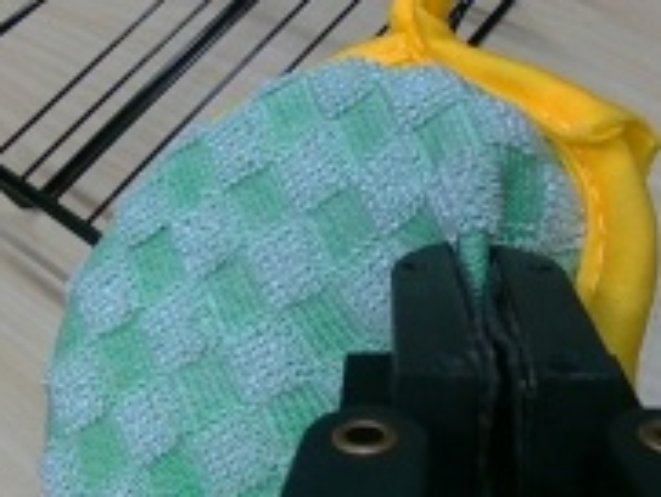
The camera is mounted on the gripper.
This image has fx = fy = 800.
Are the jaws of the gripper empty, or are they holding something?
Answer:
The jaws are holding a pinched fold of fabric.
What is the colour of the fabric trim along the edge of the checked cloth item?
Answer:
The trim is yellow.
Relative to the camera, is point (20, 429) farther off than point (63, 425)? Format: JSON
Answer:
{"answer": true}
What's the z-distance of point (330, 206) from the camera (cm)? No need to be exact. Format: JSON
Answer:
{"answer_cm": 13}
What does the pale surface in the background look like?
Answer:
It is a light surface with a streaked, wood-like grain.
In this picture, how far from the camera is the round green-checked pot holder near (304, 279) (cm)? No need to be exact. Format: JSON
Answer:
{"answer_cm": 13}
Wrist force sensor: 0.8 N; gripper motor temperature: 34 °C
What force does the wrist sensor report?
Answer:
0.8 N
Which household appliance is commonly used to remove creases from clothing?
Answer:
An iron
